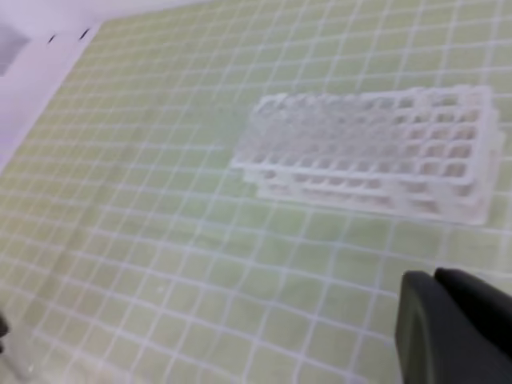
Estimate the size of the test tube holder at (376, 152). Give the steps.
Actual size ≈ 25.7 cm
Edges: (246, 125), (500, 158)
Apparent size = √((500 − 246)² + (158 − 125)²) = 256 px
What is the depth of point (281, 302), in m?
0.479
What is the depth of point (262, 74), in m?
0.701
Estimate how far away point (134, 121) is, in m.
0.799
